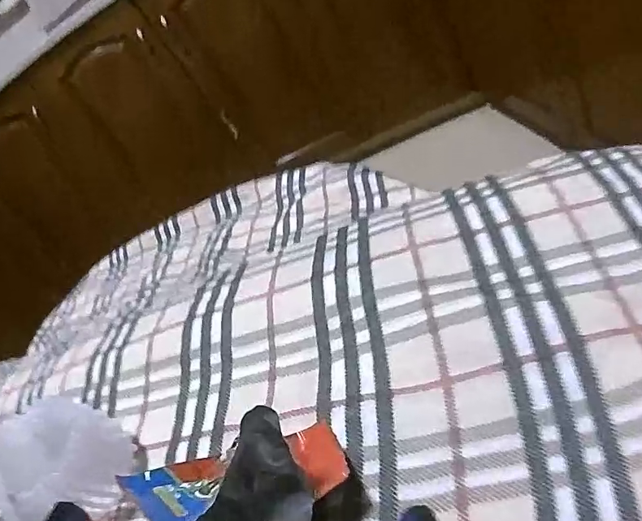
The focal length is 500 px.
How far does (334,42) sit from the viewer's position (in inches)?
49.07

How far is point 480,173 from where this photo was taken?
116.9 cm

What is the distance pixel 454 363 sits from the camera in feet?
0.61

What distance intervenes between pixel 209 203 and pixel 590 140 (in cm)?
82.7

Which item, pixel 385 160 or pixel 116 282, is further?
pixel 385 160

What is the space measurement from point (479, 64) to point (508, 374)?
1305 mm

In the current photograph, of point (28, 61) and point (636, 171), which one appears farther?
point (28, 61)

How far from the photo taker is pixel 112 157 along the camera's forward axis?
1272 millimetres

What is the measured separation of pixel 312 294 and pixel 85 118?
1.20 m

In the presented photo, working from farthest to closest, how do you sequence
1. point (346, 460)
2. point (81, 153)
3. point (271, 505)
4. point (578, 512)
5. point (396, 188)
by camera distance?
1. point (81, 153)
2. point (396, 188)
3. point (346, 460)
4. point (271, 505)
5. point (578, 512)

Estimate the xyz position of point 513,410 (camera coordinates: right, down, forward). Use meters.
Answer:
(0.068, 0.048, 0.159)

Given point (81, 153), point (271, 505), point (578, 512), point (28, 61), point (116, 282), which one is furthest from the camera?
point (81, 153)

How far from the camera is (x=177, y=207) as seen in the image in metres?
1.39

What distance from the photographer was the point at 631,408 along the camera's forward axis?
0.453 feet

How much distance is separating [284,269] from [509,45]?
1.04 m

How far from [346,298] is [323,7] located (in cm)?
117.7

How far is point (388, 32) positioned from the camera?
1253 mm

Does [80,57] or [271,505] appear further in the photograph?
[80,57]

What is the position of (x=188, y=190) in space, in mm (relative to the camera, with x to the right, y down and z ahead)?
(-365, -207, 1373)

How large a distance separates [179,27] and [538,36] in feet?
2.73

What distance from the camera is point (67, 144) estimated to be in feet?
4.01

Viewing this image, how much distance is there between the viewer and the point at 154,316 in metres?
0.30

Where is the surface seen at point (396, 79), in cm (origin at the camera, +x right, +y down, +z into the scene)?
(22.0, -51.2, 133.3)
